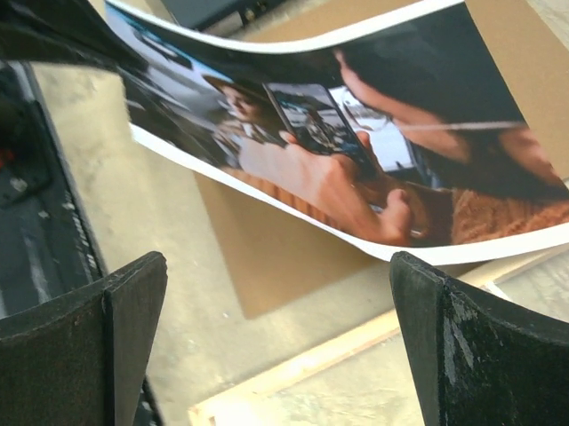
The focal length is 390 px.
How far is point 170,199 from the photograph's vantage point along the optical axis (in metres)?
0.422

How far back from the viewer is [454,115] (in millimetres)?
394

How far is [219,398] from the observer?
33.8cm

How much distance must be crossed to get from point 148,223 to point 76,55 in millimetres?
238

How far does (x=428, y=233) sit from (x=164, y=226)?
268 millimetres

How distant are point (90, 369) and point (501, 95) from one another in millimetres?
432

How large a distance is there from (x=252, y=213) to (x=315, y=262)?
8.3cm

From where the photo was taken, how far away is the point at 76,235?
427 millimetres

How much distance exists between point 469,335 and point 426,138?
33.7cm

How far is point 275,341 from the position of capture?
36.1 cm

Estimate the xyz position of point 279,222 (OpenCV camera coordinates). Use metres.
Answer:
(-0.005, 0.010, 0.391)

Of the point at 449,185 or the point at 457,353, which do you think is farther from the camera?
the point at 449,185

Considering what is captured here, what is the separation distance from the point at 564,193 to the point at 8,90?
2.122 feet

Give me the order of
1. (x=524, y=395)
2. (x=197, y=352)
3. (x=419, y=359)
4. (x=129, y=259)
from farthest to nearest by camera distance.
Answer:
(x=129, y=259) → (x=197, y=352) → (x=419, y=359) → (x=524, y=395)

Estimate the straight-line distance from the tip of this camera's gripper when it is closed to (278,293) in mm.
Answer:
230

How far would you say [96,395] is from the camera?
0.092m

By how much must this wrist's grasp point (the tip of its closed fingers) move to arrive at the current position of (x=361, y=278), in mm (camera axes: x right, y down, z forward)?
(75, 44, 215)

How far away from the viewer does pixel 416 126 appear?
1.302 feet

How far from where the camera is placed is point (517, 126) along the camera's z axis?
380 millimetres

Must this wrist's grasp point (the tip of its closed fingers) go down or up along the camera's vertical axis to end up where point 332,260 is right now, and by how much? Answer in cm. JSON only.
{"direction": "down", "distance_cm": 2.8}

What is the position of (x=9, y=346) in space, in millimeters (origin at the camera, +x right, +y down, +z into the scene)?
(-46, 22, 63)

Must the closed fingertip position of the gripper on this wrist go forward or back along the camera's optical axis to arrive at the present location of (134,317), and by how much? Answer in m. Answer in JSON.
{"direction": "back", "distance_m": 0.034}

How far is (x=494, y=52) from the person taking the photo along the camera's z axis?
40.7cm

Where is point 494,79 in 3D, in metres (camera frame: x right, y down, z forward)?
(0.216, -0.138, 0.398)

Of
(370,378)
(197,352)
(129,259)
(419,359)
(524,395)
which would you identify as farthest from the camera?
(129,259)

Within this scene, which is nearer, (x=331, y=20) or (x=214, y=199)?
(x=214, y=199)
